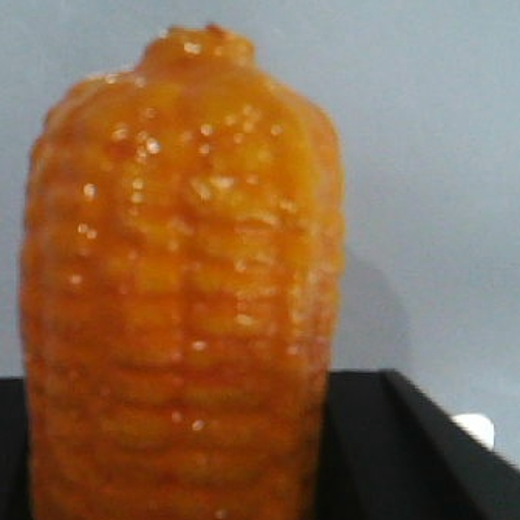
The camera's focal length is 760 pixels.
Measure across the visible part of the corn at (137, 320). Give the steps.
Actual size ~ 3.9 cm
Edges: (20, 320), (335, 320)
Apparent size = 335 - 20 = 315 px
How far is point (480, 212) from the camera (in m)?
0.146
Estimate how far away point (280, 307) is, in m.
0.085
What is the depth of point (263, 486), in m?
0.087
